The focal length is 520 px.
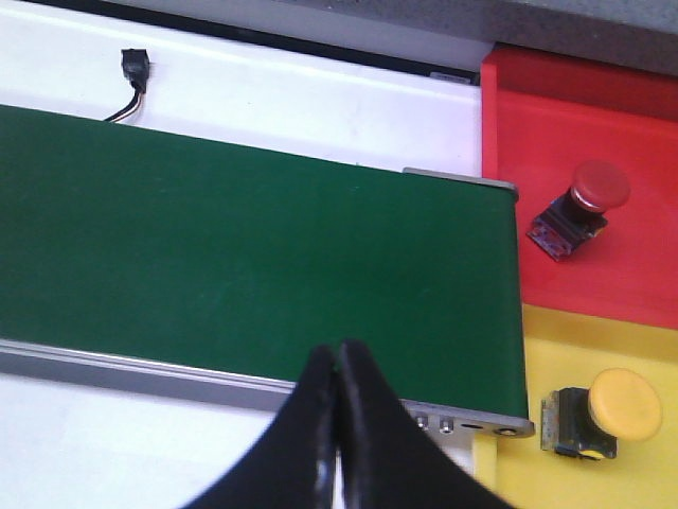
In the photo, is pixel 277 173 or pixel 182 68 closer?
pixel 277 173

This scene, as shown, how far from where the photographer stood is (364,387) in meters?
0.091

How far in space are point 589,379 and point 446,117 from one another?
0.245 meters

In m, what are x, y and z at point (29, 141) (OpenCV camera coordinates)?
(-0.189, -0.062, 0.324)

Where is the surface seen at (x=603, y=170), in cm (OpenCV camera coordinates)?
(18.0, -4.8, 35.4)

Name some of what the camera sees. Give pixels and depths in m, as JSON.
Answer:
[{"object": "yellow button", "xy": [604, 411], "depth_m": 0.273}]

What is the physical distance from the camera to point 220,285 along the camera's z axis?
0.959 ft

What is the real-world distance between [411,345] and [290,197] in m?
0.116

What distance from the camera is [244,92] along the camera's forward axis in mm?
458

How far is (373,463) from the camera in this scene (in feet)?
0.228

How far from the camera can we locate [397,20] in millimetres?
440

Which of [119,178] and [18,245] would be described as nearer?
[18,245]

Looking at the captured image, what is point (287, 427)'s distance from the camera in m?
0.079

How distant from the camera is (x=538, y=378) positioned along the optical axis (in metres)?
0.356

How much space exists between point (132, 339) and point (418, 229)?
17.5 centimetres

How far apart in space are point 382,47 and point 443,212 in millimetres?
225

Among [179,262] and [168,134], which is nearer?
[179,262]

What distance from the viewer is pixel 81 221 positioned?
302 millimetres
